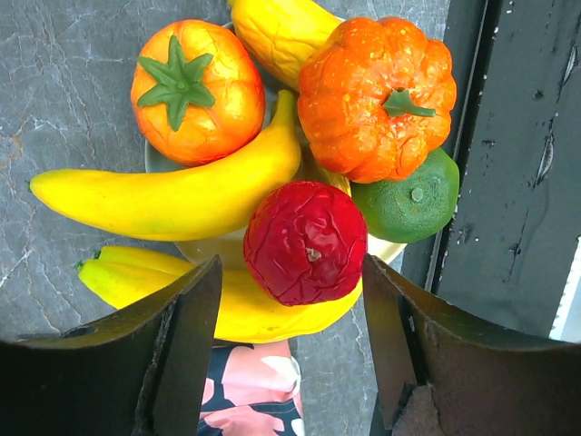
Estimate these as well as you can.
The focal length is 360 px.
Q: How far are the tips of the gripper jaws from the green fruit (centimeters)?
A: 10.3
